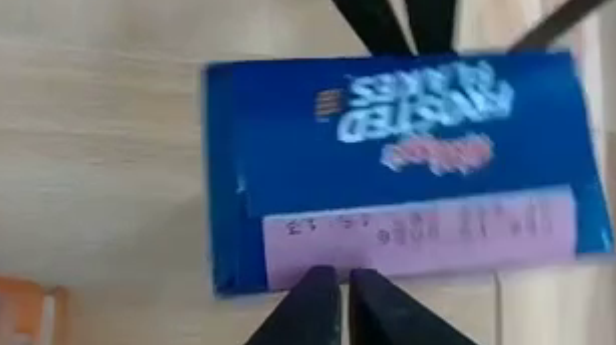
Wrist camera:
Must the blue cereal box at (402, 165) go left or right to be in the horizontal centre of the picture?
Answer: left
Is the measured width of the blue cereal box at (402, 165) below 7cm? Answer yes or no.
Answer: yes
